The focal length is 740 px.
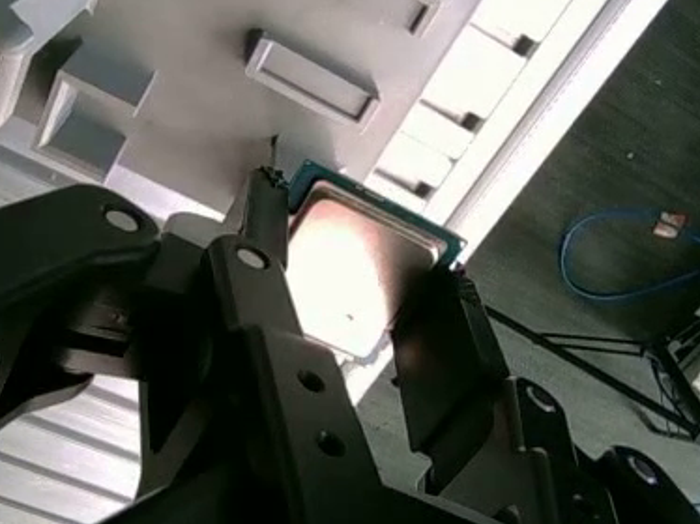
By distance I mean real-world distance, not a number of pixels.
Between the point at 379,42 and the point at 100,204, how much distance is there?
23.9 cm

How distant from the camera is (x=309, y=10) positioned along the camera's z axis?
0.32m

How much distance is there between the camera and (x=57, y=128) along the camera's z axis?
0.30 m

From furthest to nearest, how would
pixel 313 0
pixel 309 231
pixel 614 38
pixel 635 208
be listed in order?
pixel 635 208
pixel 614 38
pixel 313 0
pixel 309 231

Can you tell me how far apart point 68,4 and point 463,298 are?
197 millimetres

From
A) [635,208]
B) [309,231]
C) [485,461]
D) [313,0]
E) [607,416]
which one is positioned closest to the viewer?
[485,461]

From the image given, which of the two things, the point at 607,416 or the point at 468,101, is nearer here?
the point at 468,101

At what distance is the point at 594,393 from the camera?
1.60 metres

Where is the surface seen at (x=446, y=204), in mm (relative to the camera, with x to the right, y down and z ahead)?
(47, -28, 374)

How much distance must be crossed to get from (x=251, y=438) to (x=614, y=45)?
0.31 meters

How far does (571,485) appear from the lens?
0.320 ft

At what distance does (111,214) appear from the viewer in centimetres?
10.6

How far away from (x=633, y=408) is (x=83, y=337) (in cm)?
167.6

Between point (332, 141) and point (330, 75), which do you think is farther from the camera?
point (332, 141)

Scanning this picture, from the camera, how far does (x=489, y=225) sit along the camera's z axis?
0.38 m

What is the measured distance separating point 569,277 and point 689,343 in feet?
0.78

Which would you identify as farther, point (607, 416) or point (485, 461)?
point (607, 416)

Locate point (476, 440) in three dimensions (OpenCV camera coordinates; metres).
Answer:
(0.021, 0.029, 0.122)

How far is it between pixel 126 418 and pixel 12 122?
0.19 metres

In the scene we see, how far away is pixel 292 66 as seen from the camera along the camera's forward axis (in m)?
0.32

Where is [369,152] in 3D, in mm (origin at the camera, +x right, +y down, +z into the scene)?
(9, -51, 350)

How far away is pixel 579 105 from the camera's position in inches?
13.81

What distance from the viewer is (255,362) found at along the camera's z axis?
87 mm
